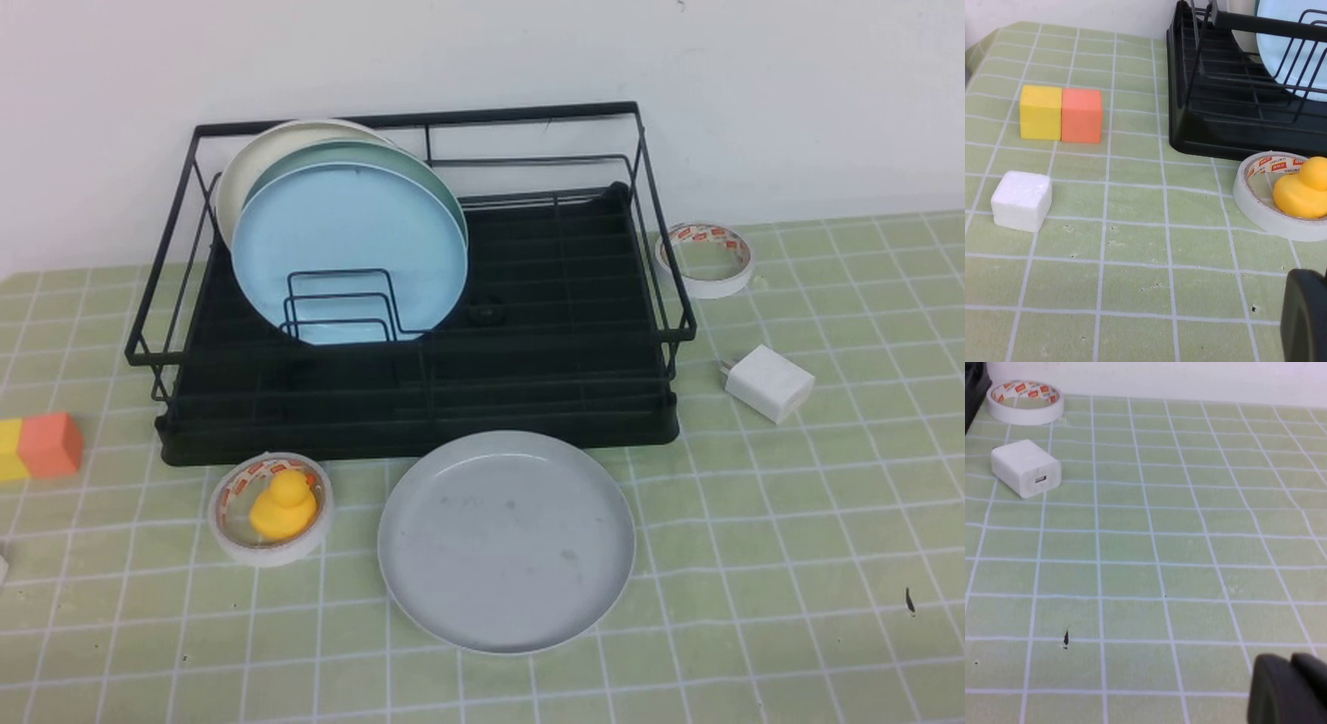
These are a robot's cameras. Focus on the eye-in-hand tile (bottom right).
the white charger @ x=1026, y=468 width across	6.5 cm.
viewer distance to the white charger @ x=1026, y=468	44.2 cm.
